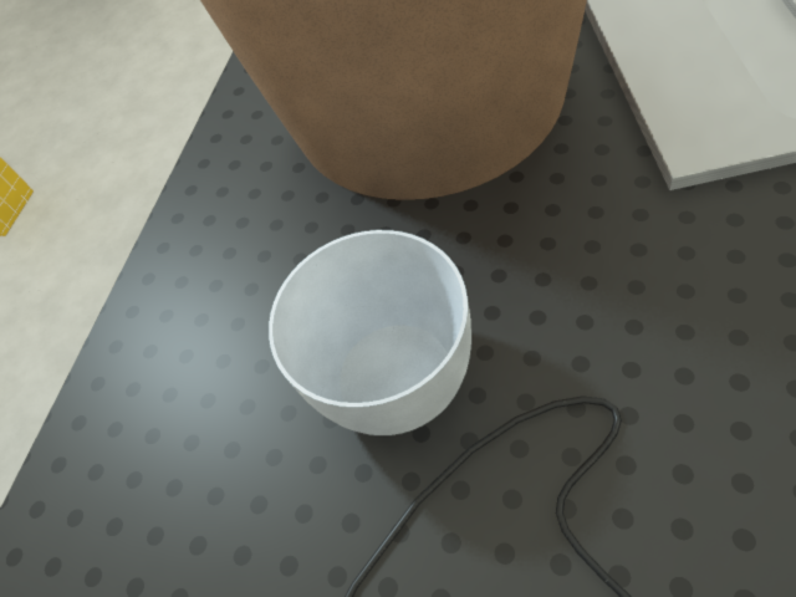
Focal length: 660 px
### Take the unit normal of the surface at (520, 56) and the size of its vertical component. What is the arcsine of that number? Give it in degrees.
roughly 7°

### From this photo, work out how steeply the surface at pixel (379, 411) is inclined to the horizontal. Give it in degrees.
roughly 90°

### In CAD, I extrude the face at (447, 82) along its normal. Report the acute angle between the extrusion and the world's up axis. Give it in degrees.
roughly 83°

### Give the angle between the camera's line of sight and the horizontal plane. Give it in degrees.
roughly 56°

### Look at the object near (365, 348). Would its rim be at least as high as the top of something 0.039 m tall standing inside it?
yes

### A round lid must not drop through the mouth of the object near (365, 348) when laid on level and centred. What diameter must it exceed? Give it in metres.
roughly 0.082 m

